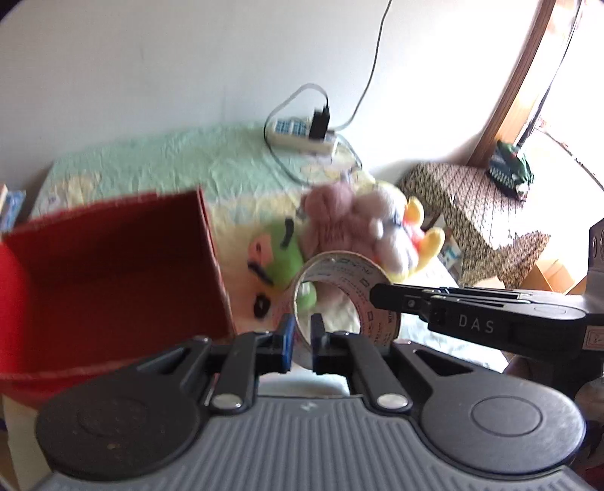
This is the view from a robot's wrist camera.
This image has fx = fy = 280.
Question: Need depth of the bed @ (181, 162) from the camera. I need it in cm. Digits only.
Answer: 53.4

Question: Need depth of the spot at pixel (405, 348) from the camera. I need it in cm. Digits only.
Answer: 9.0

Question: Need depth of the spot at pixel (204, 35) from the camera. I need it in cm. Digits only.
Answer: 45.3

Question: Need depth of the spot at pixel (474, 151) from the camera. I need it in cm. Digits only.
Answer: 123.0

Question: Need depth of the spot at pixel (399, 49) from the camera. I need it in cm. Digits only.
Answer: 66.2

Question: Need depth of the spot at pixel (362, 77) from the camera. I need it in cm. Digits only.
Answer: 71.1

